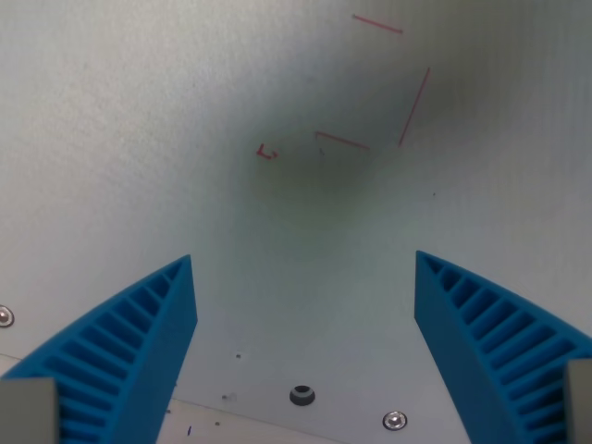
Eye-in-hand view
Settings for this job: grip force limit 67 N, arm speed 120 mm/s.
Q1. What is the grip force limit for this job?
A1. The grip force limit for this job is 67 N.

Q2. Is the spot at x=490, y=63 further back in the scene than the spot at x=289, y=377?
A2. No.

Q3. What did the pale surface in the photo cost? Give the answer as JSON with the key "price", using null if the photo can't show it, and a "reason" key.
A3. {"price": null, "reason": "The photo can't show what the surface cost."}

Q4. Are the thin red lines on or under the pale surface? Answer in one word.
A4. On

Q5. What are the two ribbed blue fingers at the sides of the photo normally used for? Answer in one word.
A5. Gripping

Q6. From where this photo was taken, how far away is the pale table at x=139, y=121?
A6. Approximately 0.325 m.

